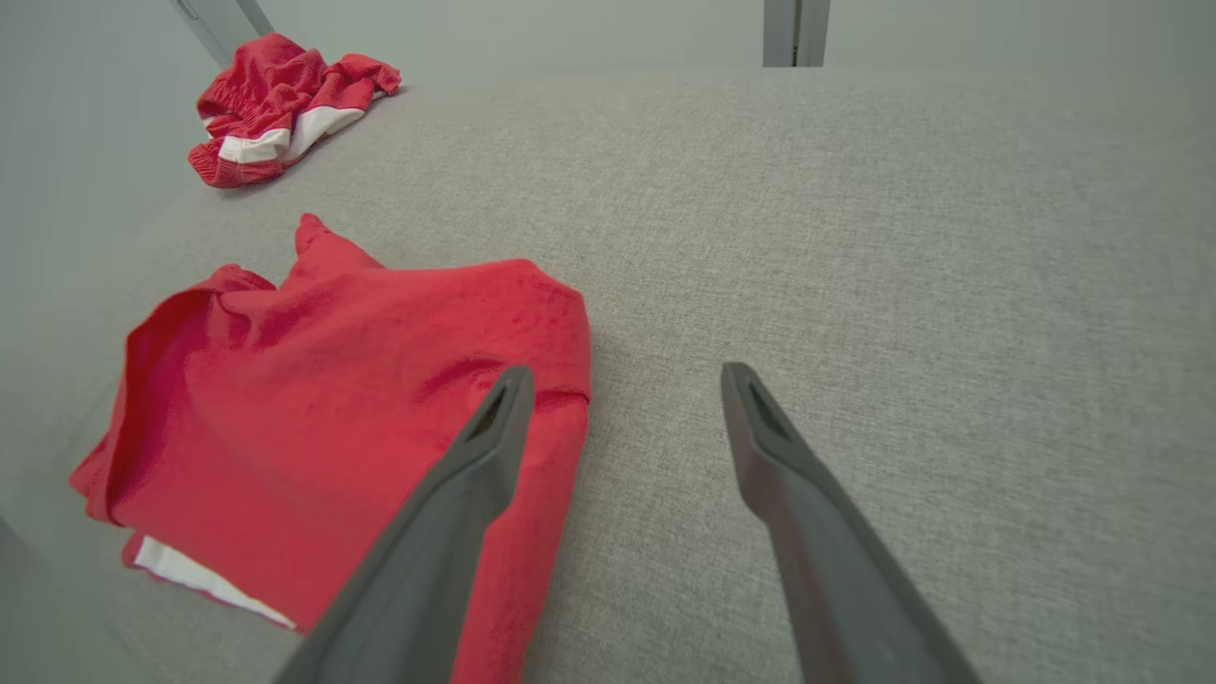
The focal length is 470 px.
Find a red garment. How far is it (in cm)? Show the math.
Position in the image: (306, 386)
Opposite edges: (282, 613), (399, 271)
Size in pixels = sqrt((399 - 282)^2 + (613 - 271)^2) = 361 px
Physical size ≈ 12.7 cm
Distance from the camera = focal length * physical size / size in pixels = 470 * 12.7 / 361 = 16.5 cm
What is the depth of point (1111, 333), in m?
0.16
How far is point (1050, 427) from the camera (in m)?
0.15
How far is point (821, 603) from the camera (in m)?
0.06
